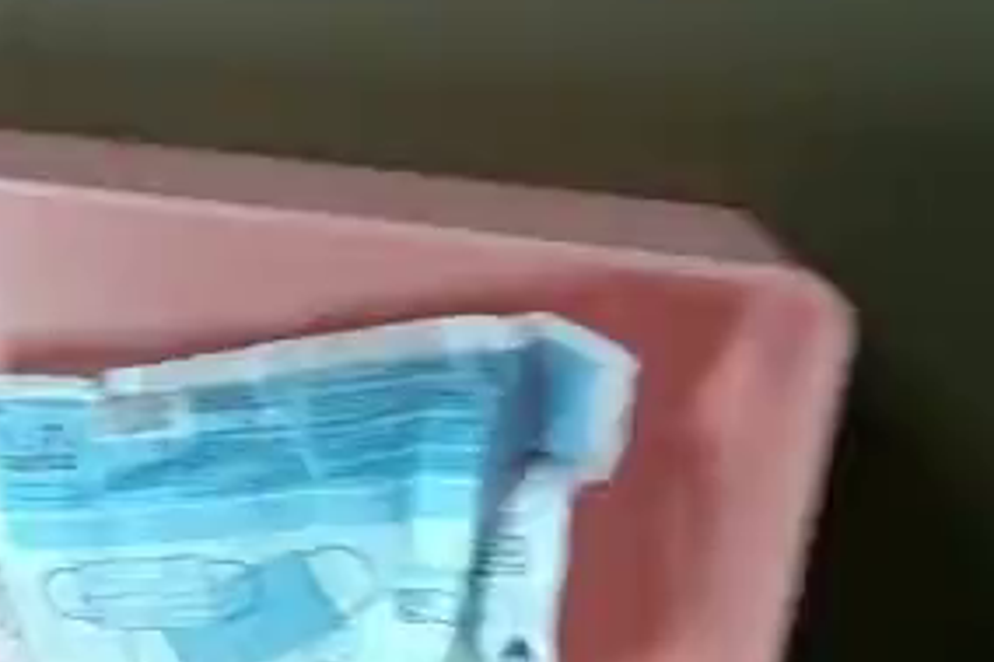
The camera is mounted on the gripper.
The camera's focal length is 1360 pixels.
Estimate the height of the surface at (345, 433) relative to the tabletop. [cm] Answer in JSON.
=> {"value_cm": 2.8}
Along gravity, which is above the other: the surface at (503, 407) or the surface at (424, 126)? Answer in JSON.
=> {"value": "surface at (503, 407)"}
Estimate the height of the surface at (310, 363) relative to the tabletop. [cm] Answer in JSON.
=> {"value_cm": 2.1}
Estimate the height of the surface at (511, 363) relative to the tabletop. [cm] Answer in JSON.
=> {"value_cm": 2.8}
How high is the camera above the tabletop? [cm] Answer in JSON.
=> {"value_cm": 39.2}
